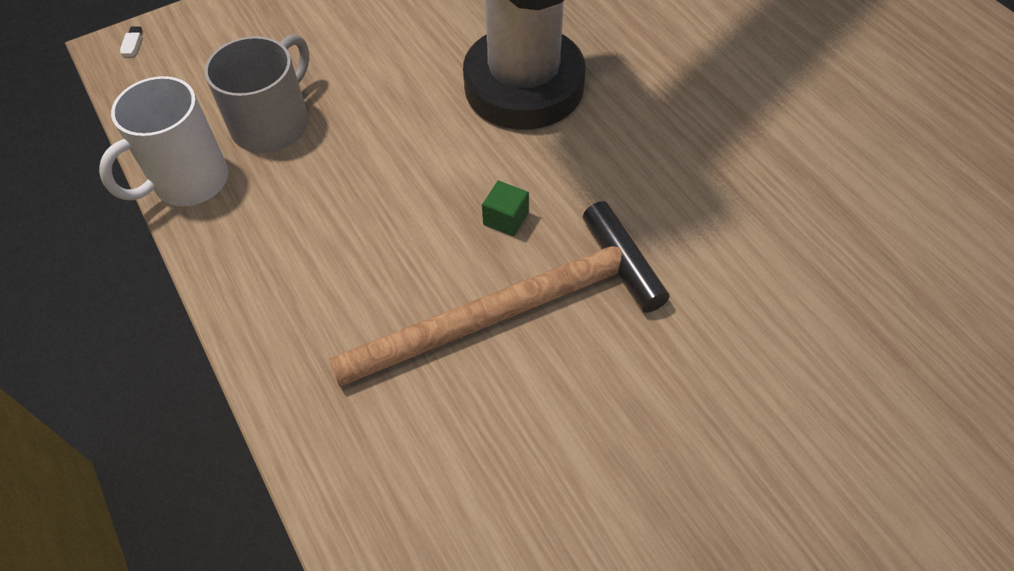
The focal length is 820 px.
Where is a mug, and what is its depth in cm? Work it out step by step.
Location: (267, 107)
Edge pixels: (255, 36), (260, 152)
Size in the image = √((260 − 255)² + (152 − 36)²) = 116 px
Actual size ≈ 11.2 cm
Distance = focal length × actual size / size in the image = 820 × 11.2 / 116 = 79.2 cm
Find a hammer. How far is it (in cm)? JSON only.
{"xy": [516, 299], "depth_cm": 69.3}
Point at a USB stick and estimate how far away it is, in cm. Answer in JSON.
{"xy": [131, 42], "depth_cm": 90.2}
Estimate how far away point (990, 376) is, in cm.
67.2
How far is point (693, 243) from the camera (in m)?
0.750
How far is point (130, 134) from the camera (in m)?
0.703
